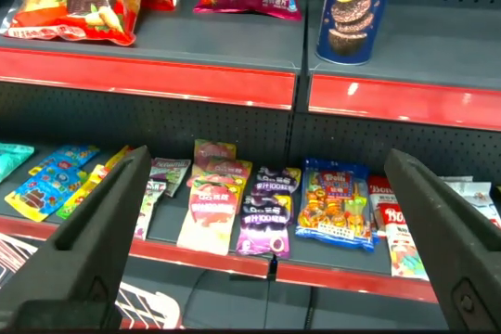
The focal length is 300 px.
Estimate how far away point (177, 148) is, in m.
0.819
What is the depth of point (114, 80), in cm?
35.1
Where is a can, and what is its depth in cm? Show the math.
Position in the image: (352, 17)
Endpoints: (320, 25), (375, 34)
Apparent span = √((375 − 320)² + (34 − 25)²) = 56 px
Actual span ≈ 6.0 cm
Depth = focal length × actual span / apparent span = 300 × 6.0 / 56 = 32.1 cm
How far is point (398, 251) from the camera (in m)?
0.613
